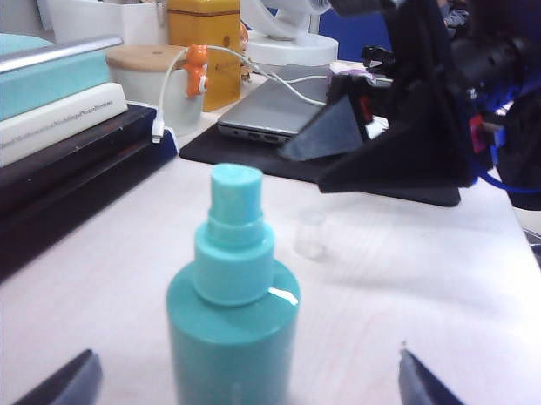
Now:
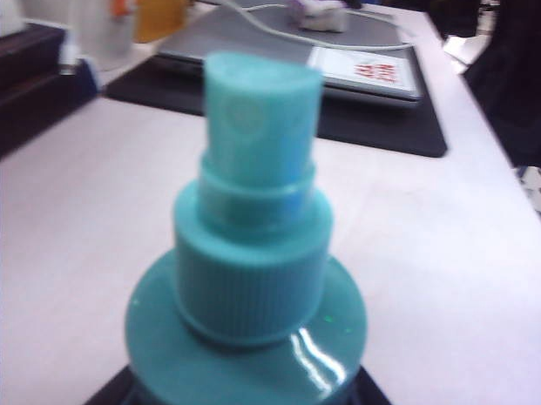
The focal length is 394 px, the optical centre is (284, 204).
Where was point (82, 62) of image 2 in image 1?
[167, 132]
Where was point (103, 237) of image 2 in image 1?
[183, 262]
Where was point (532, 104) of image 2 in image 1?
out of view
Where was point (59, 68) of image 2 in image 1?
[152, 137]
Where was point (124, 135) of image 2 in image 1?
[195, 187]
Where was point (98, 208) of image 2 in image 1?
[179, 241]
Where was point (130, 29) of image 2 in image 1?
[200, 104]
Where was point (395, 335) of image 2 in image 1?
[396, 341]
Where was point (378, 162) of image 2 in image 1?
[396, 210]
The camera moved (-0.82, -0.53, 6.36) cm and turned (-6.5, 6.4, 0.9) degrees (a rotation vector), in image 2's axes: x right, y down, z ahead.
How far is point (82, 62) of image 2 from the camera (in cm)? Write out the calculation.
Same point in image 1: (167, 132)
Lens distortion: small
With the camera's turn undone = (167, 132) rotated by (6.5, -6.4, -0.9) degrees = (111, 83)
Shift in x = 111 - 82 = 29 px
Pixels from centre = 111 - 284 = -173 px
Depth = (focal length * move right - pixels from centre * move ahead) / shift = (394 * (-0.82) - (-173) * 6.36) / 29 = (-323.08 - (-1100.28)) / 29 = 777.2 / 29 = 26.8 cm
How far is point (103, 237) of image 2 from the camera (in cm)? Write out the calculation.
Same point in image 1: (183, 262)
Lens distortion: small
With the camera's turn undone = (183, 262) rotated by (6.5, -6.4, -0.9) degrees = (136, 220)
Shift in x = 136 - 103 = 33 px
Pixels from centre = 136 - 284 = -148 px
Depth = (focal length * move right - pixels from centre * move ahead) / shift = (394 * (-0.82) - (-148) * 6.36) / 33 = (-323.08 - (-941.28)) / 33 = 618.2 / 33 = 18.7 cm
